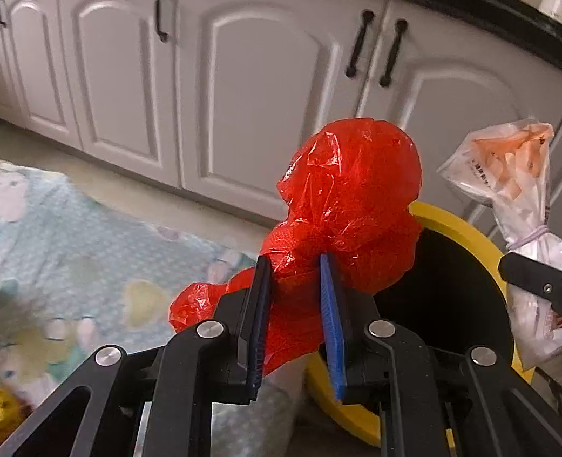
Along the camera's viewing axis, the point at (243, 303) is 9.7 cm out.
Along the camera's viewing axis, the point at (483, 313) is 33.8 cm out.
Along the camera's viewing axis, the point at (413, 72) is 49.2 cm out.
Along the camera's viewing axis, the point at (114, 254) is 21.8 cm out.
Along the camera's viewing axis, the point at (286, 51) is 53.7 cm out.
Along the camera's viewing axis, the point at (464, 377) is 6.7 cm out.
